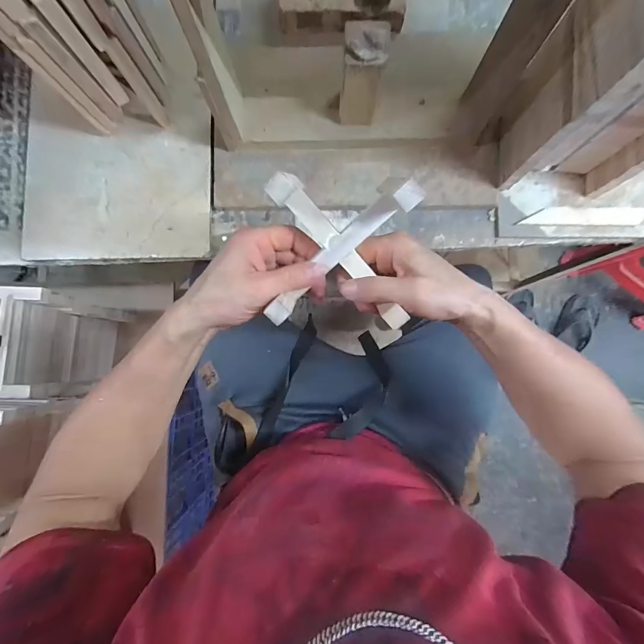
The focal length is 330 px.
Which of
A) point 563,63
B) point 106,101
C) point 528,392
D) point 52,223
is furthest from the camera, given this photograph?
point 52,223

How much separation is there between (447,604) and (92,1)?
61.7 cm

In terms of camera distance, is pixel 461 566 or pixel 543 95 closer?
pixel 461 566

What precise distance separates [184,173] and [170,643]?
56.4 cm

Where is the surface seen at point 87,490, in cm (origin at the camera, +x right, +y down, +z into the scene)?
(-21.4, 15.3, 30.6)

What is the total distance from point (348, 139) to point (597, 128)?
0.329 metres

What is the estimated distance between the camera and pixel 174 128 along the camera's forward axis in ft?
1.784

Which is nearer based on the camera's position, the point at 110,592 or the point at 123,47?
the point at 110,592

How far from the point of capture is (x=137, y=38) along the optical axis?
431 mm

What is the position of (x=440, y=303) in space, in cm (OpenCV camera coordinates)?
(10.2, -1.6, 28.6)

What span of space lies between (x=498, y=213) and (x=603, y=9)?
0.243 m

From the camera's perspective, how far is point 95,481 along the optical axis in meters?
0.309

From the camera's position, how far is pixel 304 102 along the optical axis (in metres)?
0.525

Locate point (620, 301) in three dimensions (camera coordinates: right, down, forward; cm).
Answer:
(98.7, -6.8, 110.8)

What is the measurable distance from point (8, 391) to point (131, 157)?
1.273 ft

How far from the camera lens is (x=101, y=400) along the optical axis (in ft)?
1.003

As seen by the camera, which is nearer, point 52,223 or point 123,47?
point 123,47

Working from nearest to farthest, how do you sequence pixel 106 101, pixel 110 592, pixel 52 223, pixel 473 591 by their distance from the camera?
pixel 473 591 < pixel 110 592 < pixel 106 101 < pixel 52 223

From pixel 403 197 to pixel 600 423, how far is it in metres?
0.279

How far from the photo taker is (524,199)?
533 mm

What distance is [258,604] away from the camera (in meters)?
0.188

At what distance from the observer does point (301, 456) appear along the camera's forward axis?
0.372m

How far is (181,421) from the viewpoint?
82.6cm
